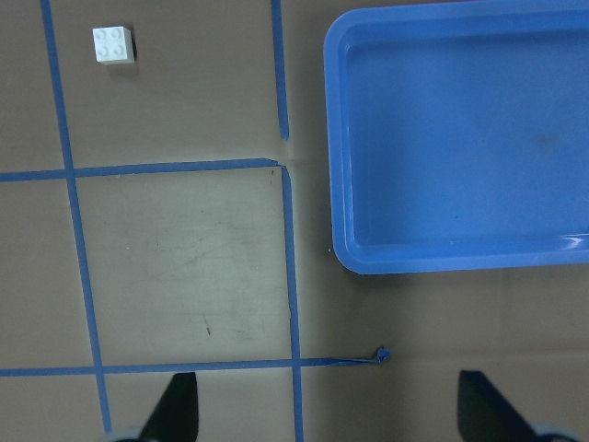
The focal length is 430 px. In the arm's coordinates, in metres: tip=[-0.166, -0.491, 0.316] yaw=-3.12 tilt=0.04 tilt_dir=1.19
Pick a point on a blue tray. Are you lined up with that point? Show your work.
Blue tray: at (458, 100)
Spot straight below the gripper: (313, 231)
Offset right in the picture ~ 0.155 m
Offset up in the picture ~ 0.139 m
Picture right, in the arm's axes = (cos(yaw), sin(yaw)) = (cos(-3.12), sin(-3.12)) = (-1.000, -0.022)
Picture up, in the arm's axes = (-sin(yaw), cos(yaw)) = (0.022, -1.000)
Move = offset right * picture right + offset up * picture up = 0.155 * (-1.000, -0.022) + 0.139 * (0.022, -1.000) = (-0.152, -0.142) m
Target = tip + move = (-0.166, -0.491) + (-0.152, -0.142) = (-0.318, -0.633) m
Length of the move = sqrt((-0.152)**2 + (-0.142)**2) = 0.208 m
Lined up (within 0.02 m)? 0.208 >= 0.02, so no
